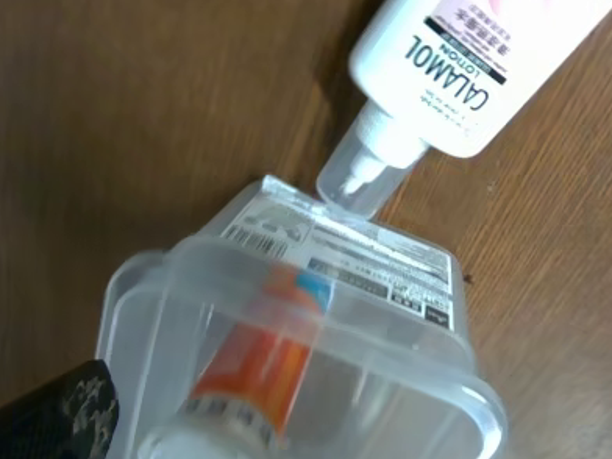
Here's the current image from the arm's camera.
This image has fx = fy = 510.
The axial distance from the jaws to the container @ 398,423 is 0.04 m.
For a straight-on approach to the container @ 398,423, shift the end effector 0.01 m right and 0.06 m down.
